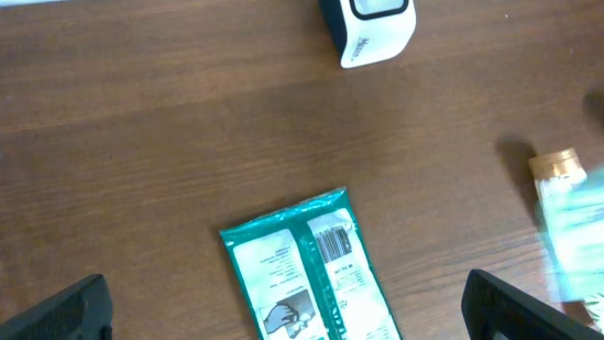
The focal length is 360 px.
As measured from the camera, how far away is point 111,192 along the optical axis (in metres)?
0.351

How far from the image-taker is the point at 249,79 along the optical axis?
414 millimetres

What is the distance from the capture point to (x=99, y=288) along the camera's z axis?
0.293ft

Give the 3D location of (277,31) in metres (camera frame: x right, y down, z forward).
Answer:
(-0.030, -0.172, 0.439)

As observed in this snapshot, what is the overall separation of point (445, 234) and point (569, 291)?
0.555 ft

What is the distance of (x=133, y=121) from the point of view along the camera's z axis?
37.4cm

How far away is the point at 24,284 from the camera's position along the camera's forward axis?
315mm

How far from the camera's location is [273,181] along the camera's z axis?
0.391 meters

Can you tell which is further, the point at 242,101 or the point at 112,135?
the point at 242,101

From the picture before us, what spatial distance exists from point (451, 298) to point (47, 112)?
47.5 centimetres

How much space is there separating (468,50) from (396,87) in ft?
0.432

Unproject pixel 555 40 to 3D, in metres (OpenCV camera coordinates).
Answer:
(0.376, -0.193, 0.537)

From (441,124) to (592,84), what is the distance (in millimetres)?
268

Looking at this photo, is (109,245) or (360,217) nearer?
(109,245)

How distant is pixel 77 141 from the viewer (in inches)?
14.02

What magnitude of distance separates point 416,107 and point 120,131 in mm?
348

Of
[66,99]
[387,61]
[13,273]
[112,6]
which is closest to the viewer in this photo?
[13,273]

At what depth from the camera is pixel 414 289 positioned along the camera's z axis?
39.4 cm

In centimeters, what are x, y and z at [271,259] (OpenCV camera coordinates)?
(-3.0, 8.7, 35.0)

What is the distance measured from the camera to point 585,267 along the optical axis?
0.419 m

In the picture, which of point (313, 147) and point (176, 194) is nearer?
point (176, 194)

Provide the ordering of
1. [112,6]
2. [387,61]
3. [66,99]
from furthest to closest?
1. [387,61]
2. [112,6]
3. [66,99]

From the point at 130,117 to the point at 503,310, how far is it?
1.254 ft
